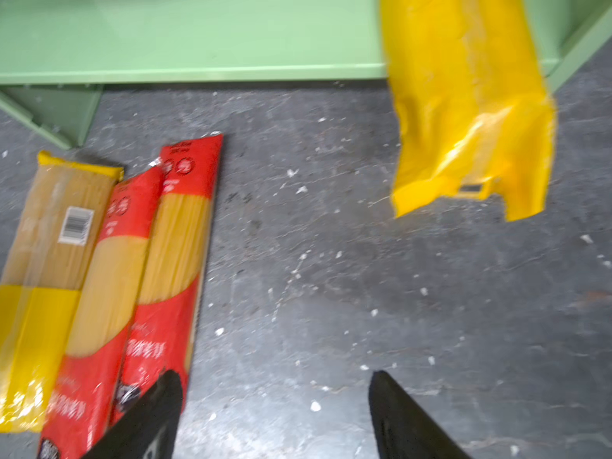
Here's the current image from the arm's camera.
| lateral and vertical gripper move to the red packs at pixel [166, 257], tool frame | left: 11.5 cm; down: 5.0 cm |
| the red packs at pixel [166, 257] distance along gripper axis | 16.1 cm |
